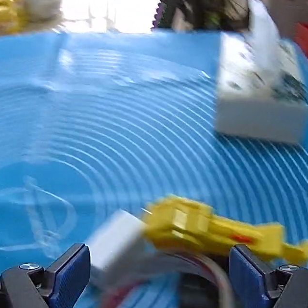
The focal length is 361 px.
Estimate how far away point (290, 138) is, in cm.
33.6
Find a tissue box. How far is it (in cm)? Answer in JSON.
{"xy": [263, 100], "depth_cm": 31.4}
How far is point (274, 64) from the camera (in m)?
0.292
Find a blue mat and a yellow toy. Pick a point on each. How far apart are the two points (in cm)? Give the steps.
Blue mat: at (118, 130), depth ≈ 35.2 cm
Yellow toy: at (215, 227), depth ≈ 22.5 cm
Difference in the image plane ≈ 10.9 cm
Depth difference = 35.2 - 22.5 = 12.7 cm
Distance = sqrt(difference in the image plane^2 + depth difference^2) = sqrt(10.9^2 + 12.7^2) = 16.7 cm
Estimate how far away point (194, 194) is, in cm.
29.9
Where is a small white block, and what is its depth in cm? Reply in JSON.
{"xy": [118, 240], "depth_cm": 22.6}
